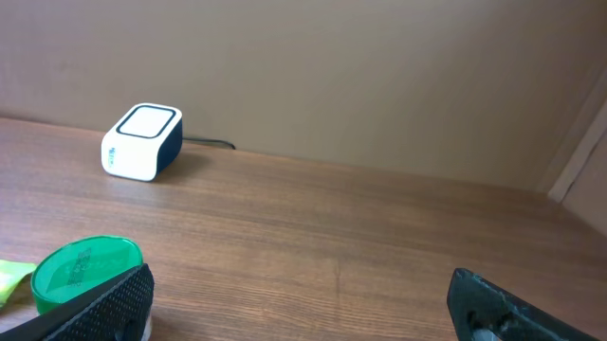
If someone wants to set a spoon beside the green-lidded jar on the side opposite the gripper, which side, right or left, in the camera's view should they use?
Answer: left
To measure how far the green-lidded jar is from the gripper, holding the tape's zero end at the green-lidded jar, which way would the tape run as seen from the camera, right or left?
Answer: right
